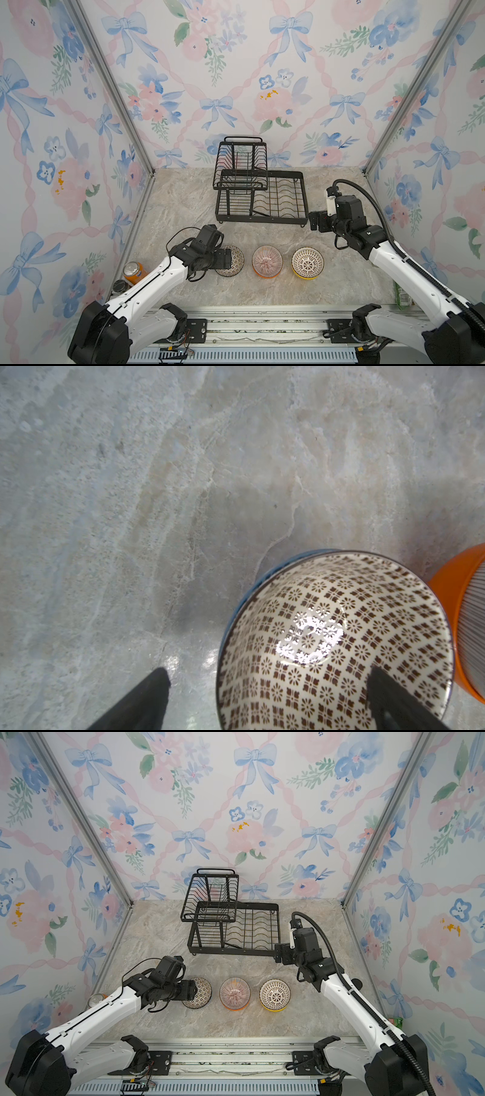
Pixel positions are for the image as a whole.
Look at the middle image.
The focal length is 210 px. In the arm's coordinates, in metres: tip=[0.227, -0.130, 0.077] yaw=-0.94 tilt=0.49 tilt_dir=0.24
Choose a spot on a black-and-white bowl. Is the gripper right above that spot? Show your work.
Black-and-white bowl: at (314, 625)
Where the gripper would land: (248, 627)
Gap right in the picture ≈ 0.047 m
Gap up in the picture ≈ 0.003 m
Picture right, in the arm's axes = (cos(yaw), sin(yaw)) = (cos(-0.94), sin(-0.94)) = (0.590, -0.808)
Picture up, in the arm's axes = (-sin(yaw), cos(yaw)) = (0.808, 0.590)
Move = gap right × picture right + gap up × picture up = 0.047 × (0.590, -0.808) + 0.003 × (0.808, 0.590) = (0.030, -0.036) m
Goal = tip + move = (0.227, -0.130) + (0.030, -0.036) = (0.257, -0.166) m
Distance to move = √(0.030² + (-0.036)²) = 0.047 m
Lined up (within 0.02 m)? 0.047 ≥ 0.02, so no
